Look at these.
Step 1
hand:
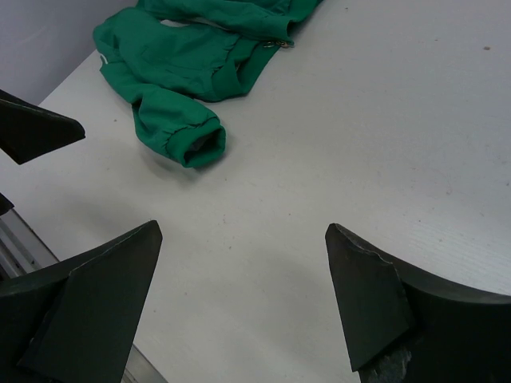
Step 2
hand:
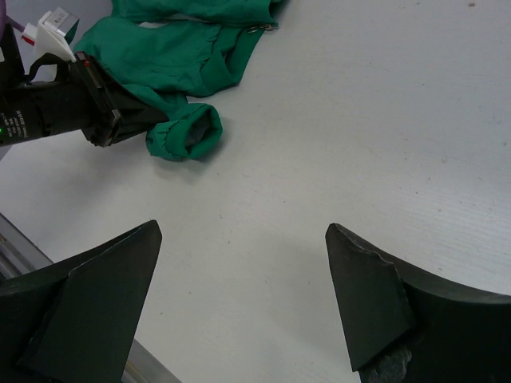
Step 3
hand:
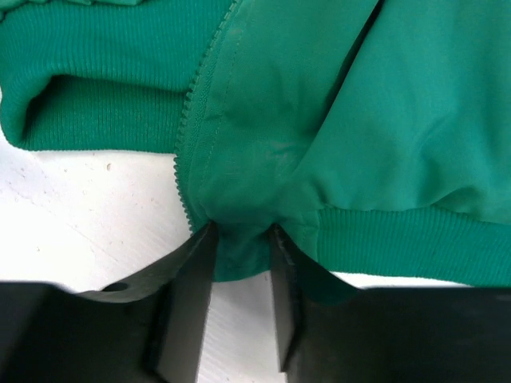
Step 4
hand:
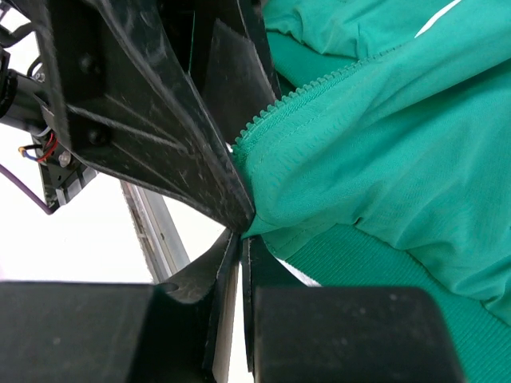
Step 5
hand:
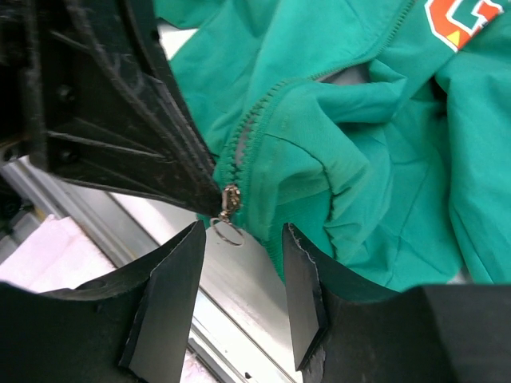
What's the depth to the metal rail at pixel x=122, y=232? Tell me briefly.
Roughly 29.0 cm from the viewpoint.
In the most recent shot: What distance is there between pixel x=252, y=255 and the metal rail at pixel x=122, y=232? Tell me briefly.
Estimated: 12.4 cm.
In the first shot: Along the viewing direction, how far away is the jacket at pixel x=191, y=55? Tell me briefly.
The camera is 50.3 cm from the jacket at pixel x=191, y=55.
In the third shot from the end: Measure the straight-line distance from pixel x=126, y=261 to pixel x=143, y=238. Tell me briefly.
Straight line: 1.8 cm.
